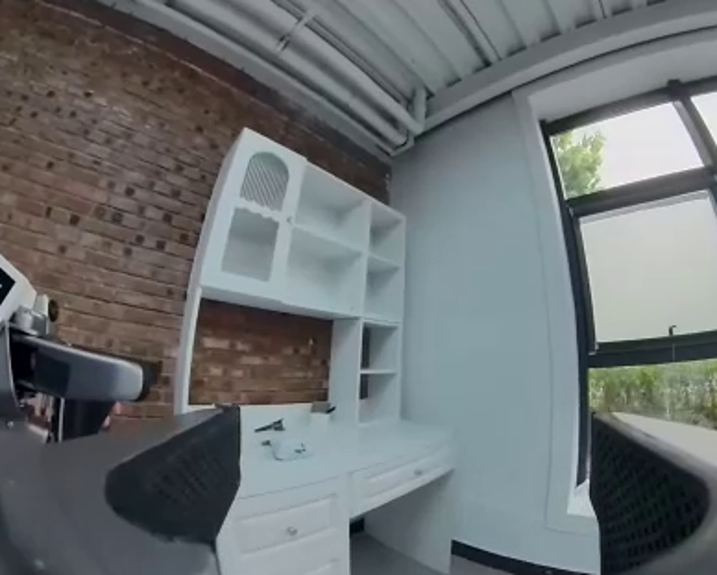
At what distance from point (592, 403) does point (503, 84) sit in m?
1.937

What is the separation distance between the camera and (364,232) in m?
1.425

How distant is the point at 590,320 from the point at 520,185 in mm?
809

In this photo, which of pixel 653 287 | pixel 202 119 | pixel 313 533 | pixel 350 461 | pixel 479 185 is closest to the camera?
pixel 313 533

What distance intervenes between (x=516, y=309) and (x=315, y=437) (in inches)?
41.03

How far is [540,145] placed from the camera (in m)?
1.227

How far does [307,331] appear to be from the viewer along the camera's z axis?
147.4cm

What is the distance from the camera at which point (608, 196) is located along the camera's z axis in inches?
42.86

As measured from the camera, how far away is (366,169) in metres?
1.959

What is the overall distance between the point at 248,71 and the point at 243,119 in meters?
0.359

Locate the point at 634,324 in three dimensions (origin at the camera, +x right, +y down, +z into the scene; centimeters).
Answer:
(129.6, 18.6, 93.0)

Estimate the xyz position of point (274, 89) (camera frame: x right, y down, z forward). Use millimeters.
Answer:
(-553, -1201, 1500)

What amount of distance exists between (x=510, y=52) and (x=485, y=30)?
0.248m

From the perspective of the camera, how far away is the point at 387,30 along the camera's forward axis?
4.478 ft

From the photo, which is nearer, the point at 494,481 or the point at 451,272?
the point at 494,481

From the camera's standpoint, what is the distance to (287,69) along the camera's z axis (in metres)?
1.382

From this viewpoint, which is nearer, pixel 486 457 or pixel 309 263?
pixel 486 457

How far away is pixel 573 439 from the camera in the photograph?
2.803 feet

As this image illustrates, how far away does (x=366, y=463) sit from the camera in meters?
0.787

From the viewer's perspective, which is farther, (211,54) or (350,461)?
(211,54)

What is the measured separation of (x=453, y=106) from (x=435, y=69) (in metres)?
0.318

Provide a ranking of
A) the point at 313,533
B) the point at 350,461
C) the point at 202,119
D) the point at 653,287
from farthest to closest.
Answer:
the point at 202,119 > the point at 653,287 > the point at 350,461 > the point at 313,533

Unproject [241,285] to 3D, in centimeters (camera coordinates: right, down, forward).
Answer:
(-41.1, -0.6, 96.3)
